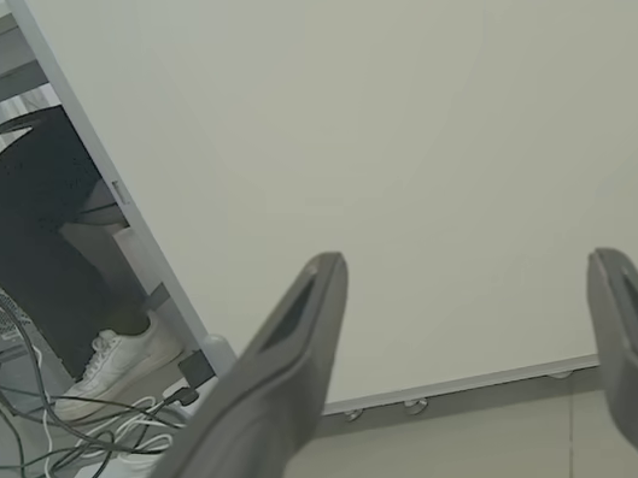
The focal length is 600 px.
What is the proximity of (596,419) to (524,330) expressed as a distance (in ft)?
0.473

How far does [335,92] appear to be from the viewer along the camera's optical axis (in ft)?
2.264

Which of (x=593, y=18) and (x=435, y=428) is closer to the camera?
(x=593, y=18)

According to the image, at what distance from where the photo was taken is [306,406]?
0.091 m

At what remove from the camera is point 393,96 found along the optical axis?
2.197 feet

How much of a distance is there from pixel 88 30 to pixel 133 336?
860 mm

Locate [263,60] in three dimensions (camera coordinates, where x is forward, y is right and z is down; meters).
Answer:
(0.701, -0.064, -0.208)

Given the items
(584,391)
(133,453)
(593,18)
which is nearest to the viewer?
(593,18)

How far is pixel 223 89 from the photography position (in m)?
0.735

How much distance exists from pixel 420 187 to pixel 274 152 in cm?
18.5

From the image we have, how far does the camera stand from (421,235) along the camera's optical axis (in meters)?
0.742

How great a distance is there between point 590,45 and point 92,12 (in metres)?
0.579

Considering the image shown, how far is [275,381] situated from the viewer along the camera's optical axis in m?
0.087

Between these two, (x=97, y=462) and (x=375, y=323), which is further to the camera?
(x=97, y=462)

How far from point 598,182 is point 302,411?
0.639 metres

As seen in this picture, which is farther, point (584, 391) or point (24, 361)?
point (24, 361)

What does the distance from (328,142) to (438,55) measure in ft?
0.568

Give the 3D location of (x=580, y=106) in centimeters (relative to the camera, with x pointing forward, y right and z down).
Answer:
(60.2, 28.6, -14.4)

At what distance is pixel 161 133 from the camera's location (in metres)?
0.791

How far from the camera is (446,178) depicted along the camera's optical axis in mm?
695

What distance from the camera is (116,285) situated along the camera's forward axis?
1.483 m

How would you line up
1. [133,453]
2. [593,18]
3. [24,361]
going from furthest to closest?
[24,361]
[133,453]
[593,18]

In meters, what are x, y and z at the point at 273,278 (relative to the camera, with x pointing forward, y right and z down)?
(0.841, -0.057, 0.052)
